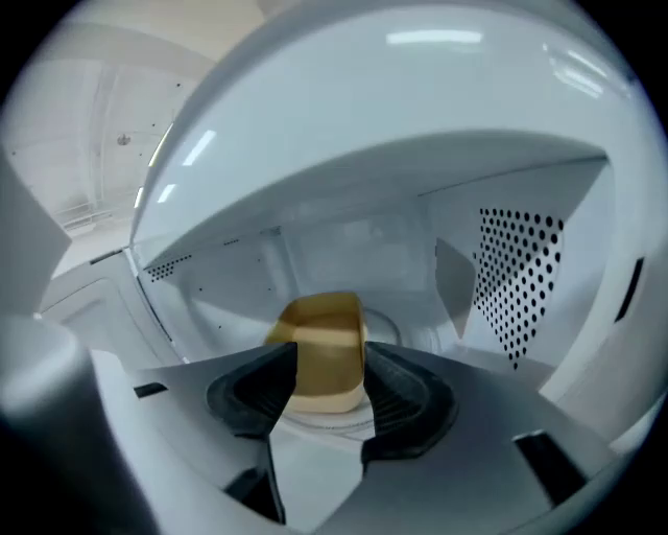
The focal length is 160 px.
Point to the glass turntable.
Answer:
(391, 325)

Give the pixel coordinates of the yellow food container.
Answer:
[326, 351]

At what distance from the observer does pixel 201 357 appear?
0.16 m

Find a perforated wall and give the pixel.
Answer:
(521, 281)

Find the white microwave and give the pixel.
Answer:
(418, 147)
